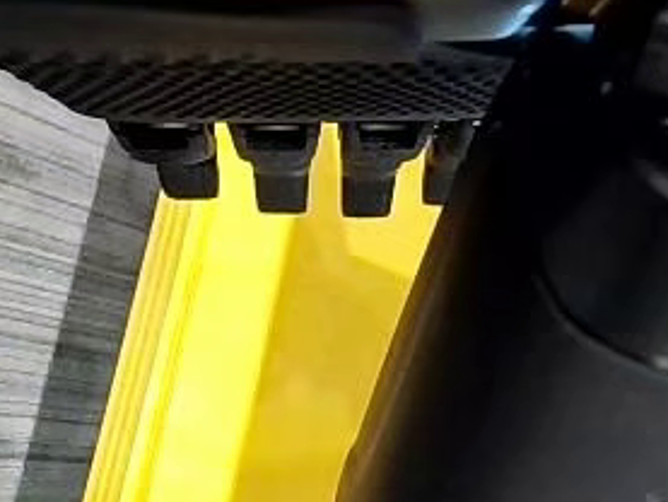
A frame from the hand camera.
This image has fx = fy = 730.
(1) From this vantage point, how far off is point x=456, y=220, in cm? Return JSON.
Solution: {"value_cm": 6.9}
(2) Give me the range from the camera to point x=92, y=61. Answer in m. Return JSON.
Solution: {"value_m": 0.074}
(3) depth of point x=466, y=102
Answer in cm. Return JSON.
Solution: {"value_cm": 8.9}
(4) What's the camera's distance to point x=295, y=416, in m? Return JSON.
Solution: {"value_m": 0.535}
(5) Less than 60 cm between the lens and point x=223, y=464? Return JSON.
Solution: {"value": true}
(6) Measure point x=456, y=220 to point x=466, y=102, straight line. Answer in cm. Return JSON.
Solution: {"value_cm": 2.5}
